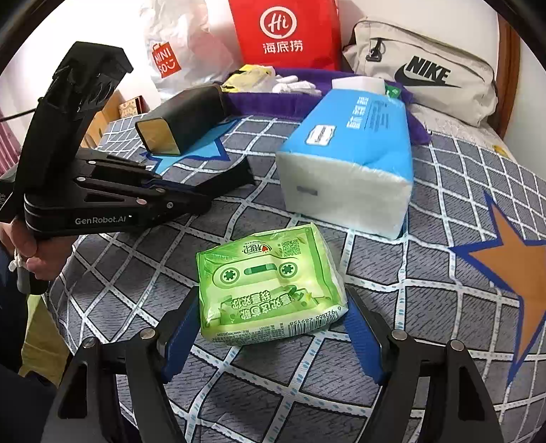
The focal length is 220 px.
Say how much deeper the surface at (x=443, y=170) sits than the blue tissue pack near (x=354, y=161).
6.4 cm.
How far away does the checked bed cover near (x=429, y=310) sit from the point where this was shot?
9.0 cm.
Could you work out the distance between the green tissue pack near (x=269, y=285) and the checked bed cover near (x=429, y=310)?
9.0 cm.
